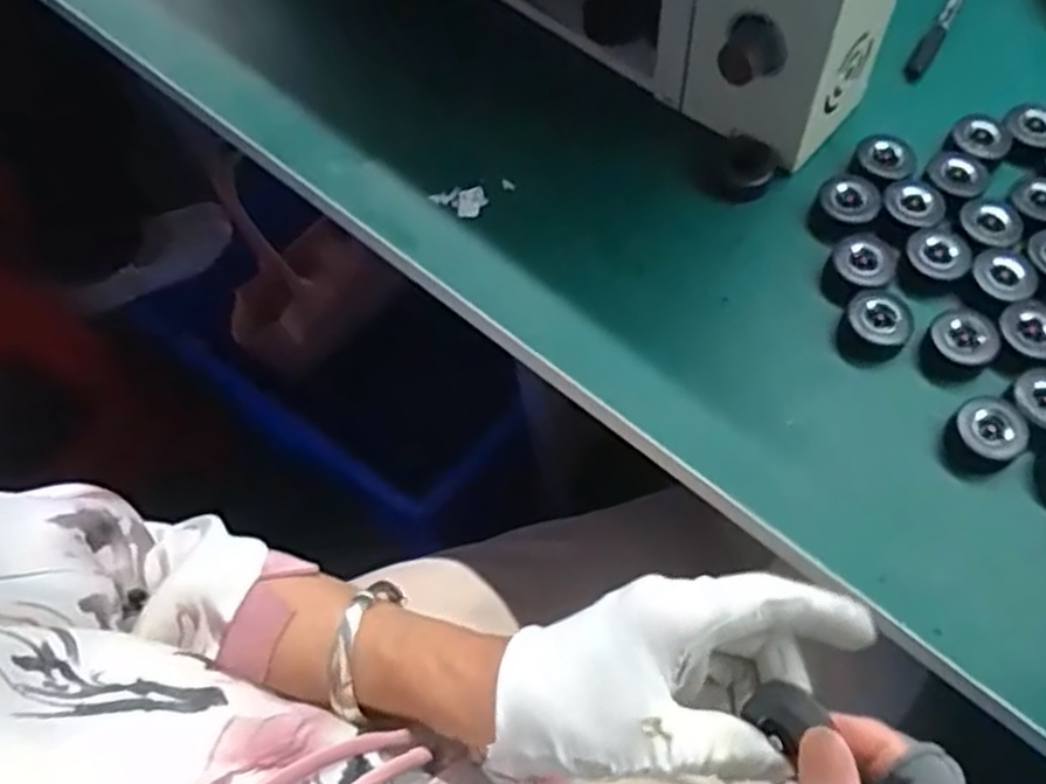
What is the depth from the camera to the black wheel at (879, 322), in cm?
45.7
